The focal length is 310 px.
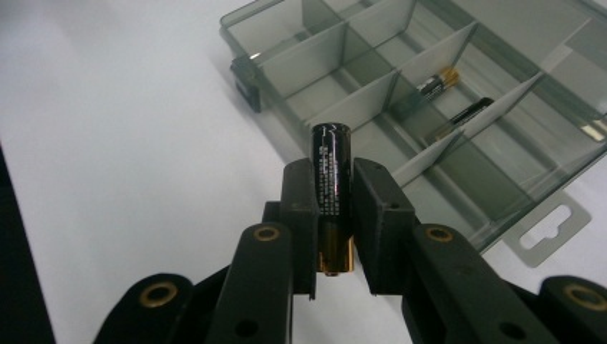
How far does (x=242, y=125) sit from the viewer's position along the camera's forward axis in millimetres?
213

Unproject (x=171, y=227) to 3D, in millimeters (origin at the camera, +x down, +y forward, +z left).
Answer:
(33, 187, 79)

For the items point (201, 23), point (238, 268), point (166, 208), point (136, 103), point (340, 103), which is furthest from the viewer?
point (201, 23)

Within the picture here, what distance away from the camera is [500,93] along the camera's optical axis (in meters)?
0.213

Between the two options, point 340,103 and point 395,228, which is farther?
point 340,103

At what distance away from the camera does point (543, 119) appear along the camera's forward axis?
0.203 m

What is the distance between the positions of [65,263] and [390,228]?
7.69 inches

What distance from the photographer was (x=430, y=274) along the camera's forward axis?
0.061m

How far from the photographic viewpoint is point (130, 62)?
0.784 feet

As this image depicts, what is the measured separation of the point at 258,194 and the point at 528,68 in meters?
0.173

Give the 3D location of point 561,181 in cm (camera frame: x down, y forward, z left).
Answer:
(0.5, 14.8, -12.4)

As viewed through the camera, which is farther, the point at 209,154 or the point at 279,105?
the point at 209,154

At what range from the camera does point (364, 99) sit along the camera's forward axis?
17.8 centimetres

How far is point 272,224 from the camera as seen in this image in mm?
76

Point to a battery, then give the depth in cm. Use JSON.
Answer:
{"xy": [329, 172], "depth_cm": 10.1}

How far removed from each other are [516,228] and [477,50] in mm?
139

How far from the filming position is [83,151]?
0.209m

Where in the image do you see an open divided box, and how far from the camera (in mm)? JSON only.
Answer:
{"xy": [458, 135], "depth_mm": 158}

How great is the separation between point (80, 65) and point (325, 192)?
0.801ft
